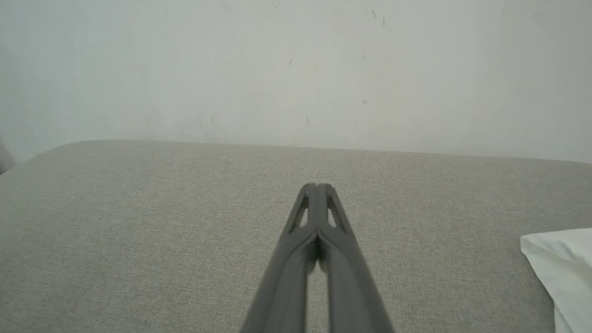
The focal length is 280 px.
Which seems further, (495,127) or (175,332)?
(495,127)

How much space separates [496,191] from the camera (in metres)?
0.340

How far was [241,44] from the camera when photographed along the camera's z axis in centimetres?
55.3

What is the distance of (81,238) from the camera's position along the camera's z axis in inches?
12.25

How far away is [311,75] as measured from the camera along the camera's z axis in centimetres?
55.6

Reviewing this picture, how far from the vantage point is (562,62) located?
435 millimetres

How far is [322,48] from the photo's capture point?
52.1 centimetres

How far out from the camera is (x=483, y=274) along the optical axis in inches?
9.28

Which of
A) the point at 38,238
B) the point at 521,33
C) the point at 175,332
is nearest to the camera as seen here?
the point at 175,332

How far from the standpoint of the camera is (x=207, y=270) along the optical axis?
26.1cm

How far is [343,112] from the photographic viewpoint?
58.5 cm

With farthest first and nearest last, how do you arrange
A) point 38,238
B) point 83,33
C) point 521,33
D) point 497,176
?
point 83,33 → point 521,33 → point 497,176 → point 38,238

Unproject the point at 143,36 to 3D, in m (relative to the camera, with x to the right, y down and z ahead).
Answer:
(-0.320, -0.274, 0.589)

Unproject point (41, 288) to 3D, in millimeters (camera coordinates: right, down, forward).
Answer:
(-234, 112, 264)

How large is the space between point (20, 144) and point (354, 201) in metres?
1.068

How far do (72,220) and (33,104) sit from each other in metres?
0.659

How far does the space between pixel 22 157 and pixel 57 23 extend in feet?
1.736

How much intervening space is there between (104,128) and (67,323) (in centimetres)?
65.4

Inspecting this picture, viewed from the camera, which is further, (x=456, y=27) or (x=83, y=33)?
(x=83, y=33)

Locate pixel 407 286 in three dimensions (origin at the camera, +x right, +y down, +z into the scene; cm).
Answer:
(9.6, 10.4, 23.3)

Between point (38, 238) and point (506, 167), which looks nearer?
point (38, 238)

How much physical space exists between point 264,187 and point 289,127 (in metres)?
0.292

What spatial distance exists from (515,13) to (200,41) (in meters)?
0.584
